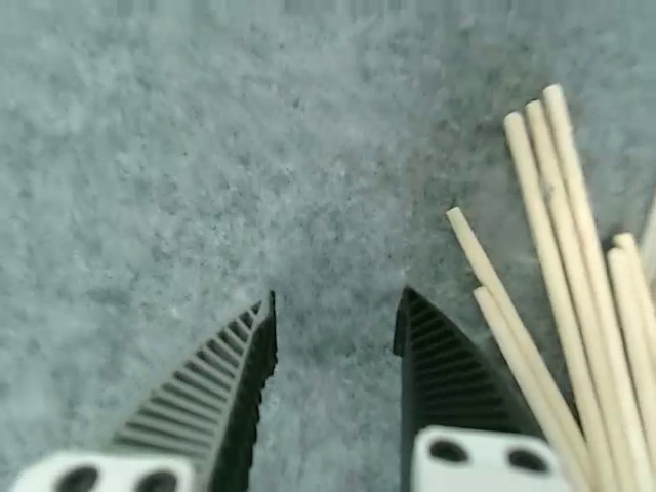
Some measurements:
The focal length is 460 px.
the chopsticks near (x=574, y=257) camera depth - 16 cm
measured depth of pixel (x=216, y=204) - 17 cm
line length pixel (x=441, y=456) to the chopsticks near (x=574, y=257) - 11 cm
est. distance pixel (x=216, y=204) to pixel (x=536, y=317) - 12 cm
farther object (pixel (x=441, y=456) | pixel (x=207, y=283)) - Pixel (x=207, y=283)
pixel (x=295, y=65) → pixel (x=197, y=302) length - 9 cm
